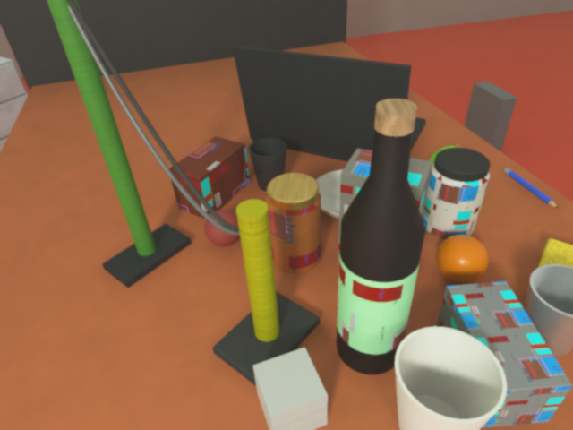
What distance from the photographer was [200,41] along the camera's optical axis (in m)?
1.314

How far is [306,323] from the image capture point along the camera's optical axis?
20.31 inches

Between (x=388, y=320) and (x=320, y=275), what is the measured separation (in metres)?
0.190

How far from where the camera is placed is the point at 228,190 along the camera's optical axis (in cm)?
73.6

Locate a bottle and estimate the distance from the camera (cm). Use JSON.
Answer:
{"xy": [380, 248], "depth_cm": 36.0}

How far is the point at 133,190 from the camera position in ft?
1.846

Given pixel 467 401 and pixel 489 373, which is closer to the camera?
pixel 489 373

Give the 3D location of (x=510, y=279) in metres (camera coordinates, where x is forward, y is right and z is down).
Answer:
(0.575, 0.303, 0.088)

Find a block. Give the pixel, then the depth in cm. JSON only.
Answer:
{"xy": [291, 392], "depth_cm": 40.3}

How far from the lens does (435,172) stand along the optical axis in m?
0.602

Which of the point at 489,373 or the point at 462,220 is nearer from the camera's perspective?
the point at 489,373

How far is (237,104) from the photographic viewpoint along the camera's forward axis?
1076 mm

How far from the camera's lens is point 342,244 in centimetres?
39.4

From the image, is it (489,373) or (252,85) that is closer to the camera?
(489,373)

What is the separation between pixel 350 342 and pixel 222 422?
0.157m

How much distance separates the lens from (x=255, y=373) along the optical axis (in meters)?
0.421

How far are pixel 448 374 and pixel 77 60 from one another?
50.3 cm

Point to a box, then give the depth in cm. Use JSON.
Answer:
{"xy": [511, 347], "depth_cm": 41.6}

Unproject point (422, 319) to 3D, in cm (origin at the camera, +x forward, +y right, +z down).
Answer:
(53.1, 16.9, 13.0)

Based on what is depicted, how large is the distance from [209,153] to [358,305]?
41.2cm

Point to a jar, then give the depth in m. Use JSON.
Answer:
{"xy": [295, 222], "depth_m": 0.538}
